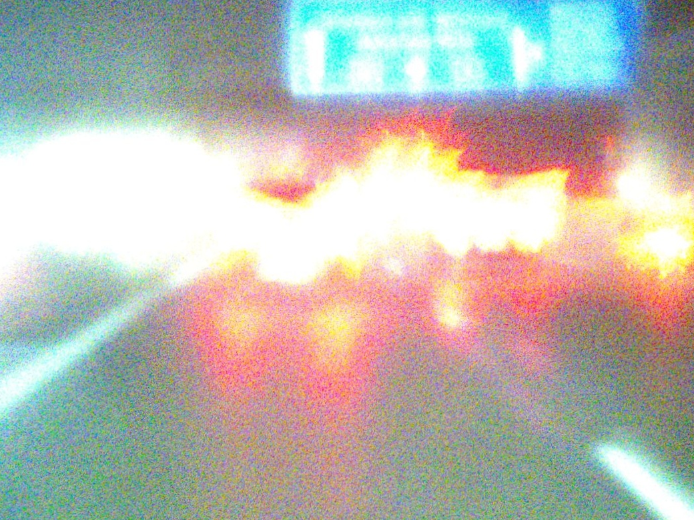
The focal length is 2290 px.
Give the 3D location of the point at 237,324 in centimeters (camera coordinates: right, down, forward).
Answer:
(-136, 79, 2835)

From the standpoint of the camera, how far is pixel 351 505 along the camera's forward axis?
36.5 feet

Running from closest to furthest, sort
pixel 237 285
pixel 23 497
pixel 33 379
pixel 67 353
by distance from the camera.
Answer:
pixel 23 497 → pixel 33 379 → pixel 67 353 → pixel 237 285

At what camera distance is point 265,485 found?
38.1 feet

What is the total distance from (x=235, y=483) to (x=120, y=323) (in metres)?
13.1

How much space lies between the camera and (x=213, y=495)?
11.4 metres

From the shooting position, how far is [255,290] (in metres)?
28.4

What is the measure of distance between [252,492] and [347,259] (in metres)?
16.9

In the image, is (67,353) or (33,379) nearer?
(33,379)

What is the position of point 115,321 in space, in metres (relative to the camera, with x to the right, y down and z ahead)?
(-2.54, 0.67, 25.15)

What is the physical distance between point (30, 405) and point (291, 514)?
17.7 feet

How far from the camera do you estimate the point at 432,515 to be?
35.3 ft

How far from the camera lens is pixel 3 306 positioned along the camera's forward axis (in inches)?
884

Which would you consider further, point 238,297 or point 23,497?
point 238,297

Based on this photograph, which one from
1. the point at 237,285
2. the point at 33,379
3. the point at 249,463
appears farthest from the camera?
the point at 237,285

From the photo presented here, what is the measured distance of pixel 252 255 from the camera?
28.4 meters

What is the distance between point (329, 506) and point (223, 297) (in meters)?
17.7

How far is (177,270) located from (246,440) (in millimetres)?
14843

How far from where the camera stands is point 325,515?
10527 millimetres

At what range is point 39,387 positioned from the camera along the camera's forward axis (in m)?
17.1

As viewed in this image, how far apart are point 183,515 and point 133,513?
0.34 m

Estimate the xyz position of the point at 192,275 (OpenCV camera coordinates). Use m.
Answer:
(-1.91, 0.20, 28.37)
